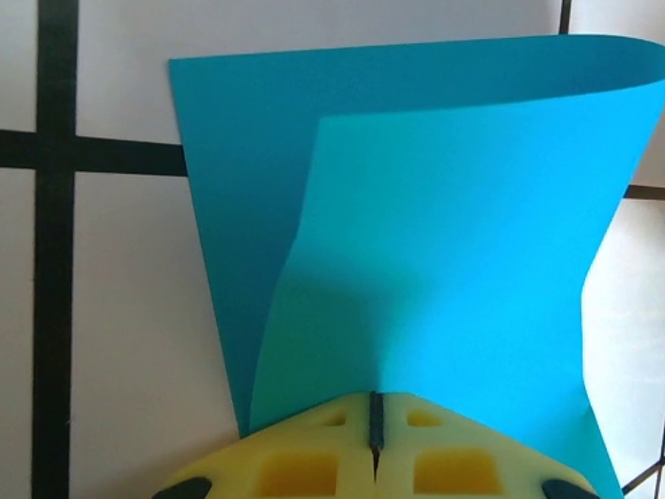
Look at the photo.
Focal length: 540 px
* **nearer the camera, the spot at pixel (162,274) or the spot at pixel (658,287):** spot at pixel (162,274)
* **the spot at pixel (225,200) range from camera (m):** 0.064
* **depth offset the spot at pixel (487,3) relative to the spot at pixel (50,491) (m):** 0.024
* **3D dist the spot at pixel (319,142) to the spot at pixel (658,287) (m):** 0.129
